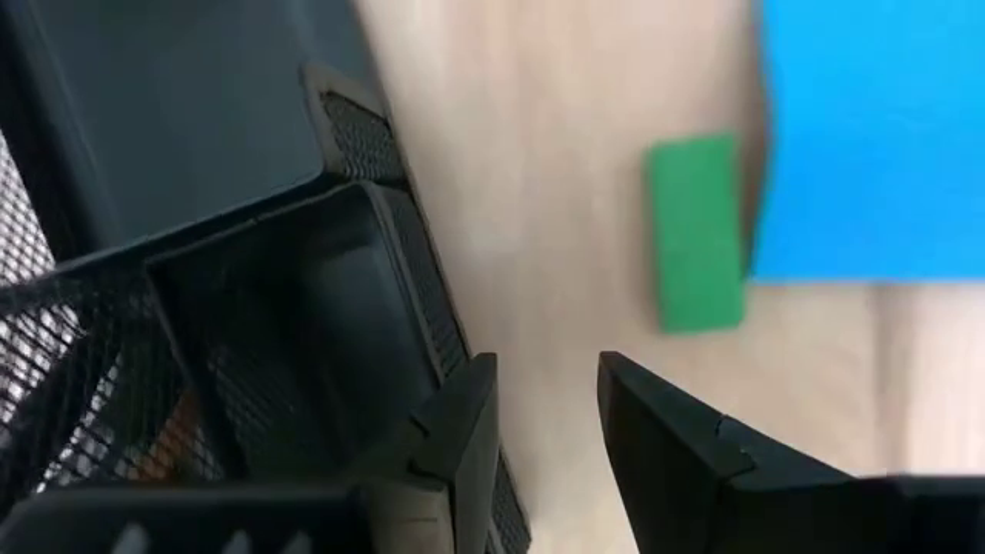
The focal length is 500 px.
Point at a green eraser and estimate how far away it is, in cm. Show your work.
Location: (688, 163)
Edge pixels: (690, 138), (702, 329)
Apparent span = sqrt((702 - 690)**2 + (329 - 138)**2) = 191 px
Real span ~ 4.6 cm
Distance from the camera = focal length * real span / apparent span = 500 * 4.6 / 191 = 12.0 cm
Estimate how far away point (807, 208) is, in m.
0.11
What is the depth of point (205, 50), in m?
0.13
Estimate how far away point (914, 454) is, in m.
0.12
